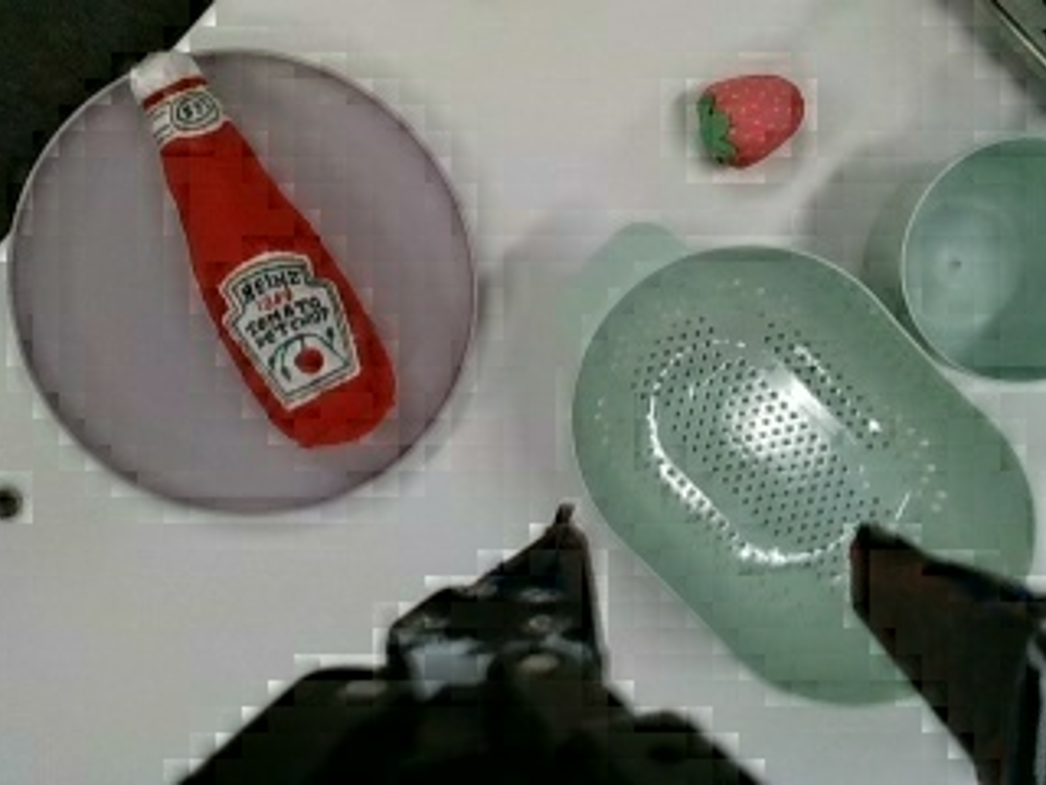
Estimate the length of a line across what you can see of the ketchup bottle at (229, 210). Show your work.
Real size ≈ 22.4 cm
Opposite edges: (146, 59), (356, 437)
Apparent size = √((356 − 146)² + (437 − 59)²) = 432 px
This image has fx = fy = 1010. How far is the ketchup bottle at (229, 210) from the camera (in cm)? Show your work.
Distance = focal length × real size ÷ apparent size = 1010 × 22.4 ÷ 432 = 52.4 cm
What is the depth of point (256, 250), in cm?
50.7
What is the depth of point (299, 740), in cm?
9.6
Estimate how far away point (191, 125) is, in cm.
51.7
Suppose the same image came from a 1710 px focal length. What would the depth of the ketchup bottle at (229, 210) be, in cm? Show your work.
Distance = focal length × real size ÷ apparent size = 1710 × 22.4 ÷ 432 = 88.7 cm
